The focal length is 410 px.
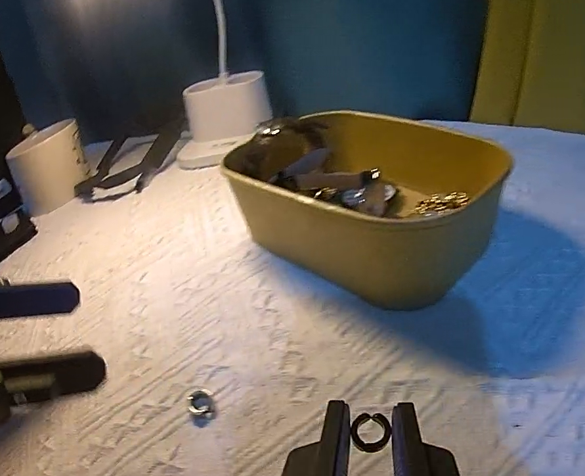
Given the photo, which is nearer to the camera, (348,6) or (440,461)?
(440,461)

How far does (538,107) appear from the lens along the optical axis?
0.356 meters

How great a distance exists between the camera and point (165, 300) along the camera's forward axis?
24.1 centimetres

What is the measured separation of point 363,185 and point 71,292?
0.580 ft

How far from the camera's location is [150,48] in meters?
0.477

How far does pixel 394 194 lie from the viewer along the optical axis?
0.879ft

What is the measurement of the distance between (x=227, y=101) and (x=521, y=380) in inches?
15.02

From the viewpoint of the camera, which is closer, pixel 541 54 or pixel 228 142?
pixel 541 54

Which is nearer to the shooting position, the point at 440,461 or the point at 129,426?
the point at 440,461

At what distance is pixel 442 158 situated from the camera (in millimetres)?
249

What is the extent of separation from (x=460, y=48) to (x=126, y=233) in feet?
1.230

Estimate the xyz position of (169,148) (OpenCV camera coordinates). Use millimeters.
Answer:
(-139, -102, 428)

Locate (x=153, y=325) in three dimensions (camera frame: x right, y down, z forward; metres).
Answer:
(-0.083, 0.048, 0.223)

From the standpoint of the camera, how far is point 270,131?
0.786 feet

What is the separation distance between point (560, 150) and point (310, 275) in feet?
0.932

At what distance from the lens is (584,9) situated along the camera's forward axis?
0.858 ft

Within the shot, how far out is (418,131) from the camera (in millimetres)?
256

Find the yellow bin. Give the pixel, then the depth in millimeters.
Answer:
(394, 267), 177 millimeters
